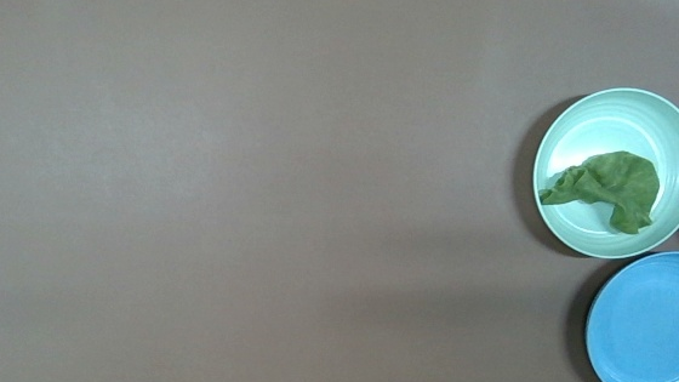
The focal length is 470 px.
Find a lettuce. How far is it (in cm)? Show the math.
Pixel: (612, 187)
Edge pixels: (565, 170), (653, 203)
Span in the image = √((653 − 565)² + (203 − 170)²) = 94 px
Actual span ≈ 11.7 cm
Depth = focal length × actual span ÷ span in the image = 470 × 11.7 ÷ 94 = 58.5 cm
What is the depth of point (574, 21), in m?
0.556
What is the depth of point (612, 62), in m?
0.562
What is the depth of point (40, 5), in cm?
54.7
